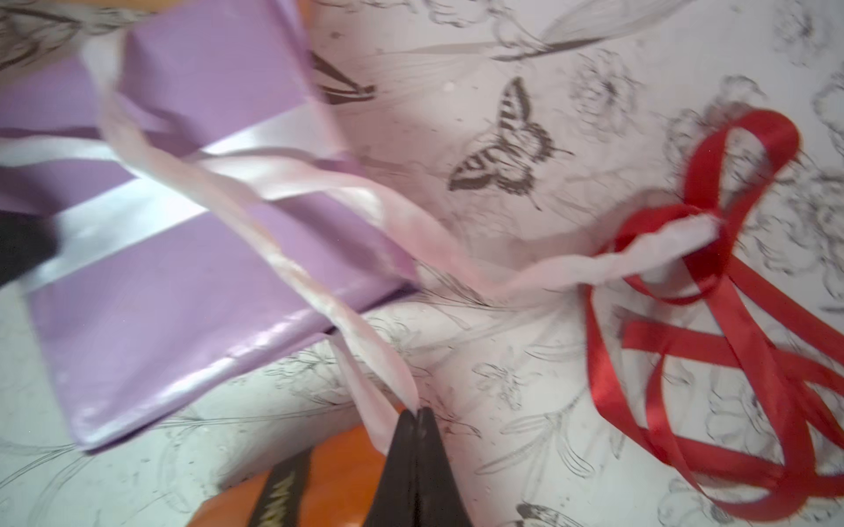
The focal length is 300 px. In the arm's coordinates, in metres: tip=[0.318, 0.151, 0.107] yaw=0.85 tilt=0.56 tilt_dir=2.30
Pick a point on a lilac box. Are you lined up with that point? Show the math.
Lilac box: at (177, 313)
Spot straight below the gripper: (404, 355)
Gap right in the image ≈ -0.088 m
Gap up in the image ≈ 0.032 m
Image right, in the arm's axes = (cos(yaw), sin(yaw)) = (cos(0.85), sin(0.85)) = (0.660, 0.751)
Image up, in the arm's axes = (-sin(yaw), cos(yaw)) = (-0.751, 0.660)
Move = gap right × image right + gap up × image up = -0.088 × (0.660, 0.751) + 0.032 × (-0.751, 0.660) = (-0.082, -0.045) m
New position = tip + move = (0.318, 0.151) + (-0.082, -0.045) = (0.236, 0.106) m
Length of the move = √((-0.082)² + (-0.045)²) = 0.094 m
Lined up (within 0.02 m)? 0.094 ≥ 0.02, so no
